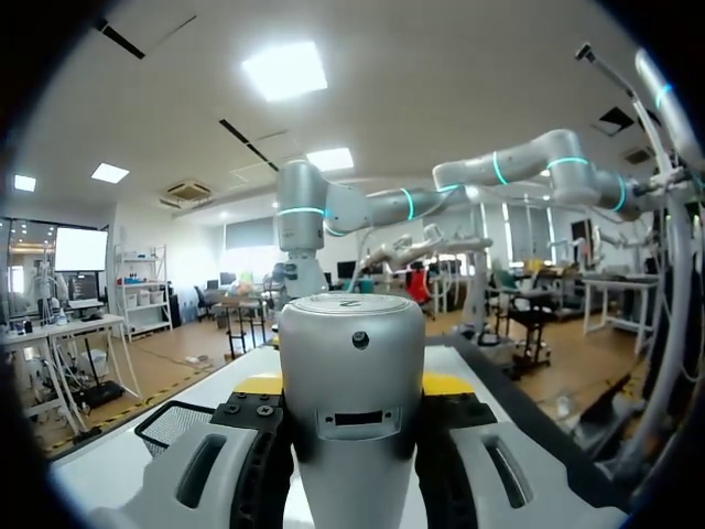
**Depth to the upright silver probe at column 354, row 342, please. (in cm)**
6.6

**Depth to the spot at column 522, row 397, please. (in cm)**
28.5

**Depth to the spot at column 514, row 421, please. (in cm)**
22.9

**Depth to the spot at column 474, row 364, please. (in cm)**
46.8

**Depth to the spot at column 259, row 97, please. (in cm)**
158.7

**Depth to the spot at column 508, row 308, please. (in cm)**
222.9

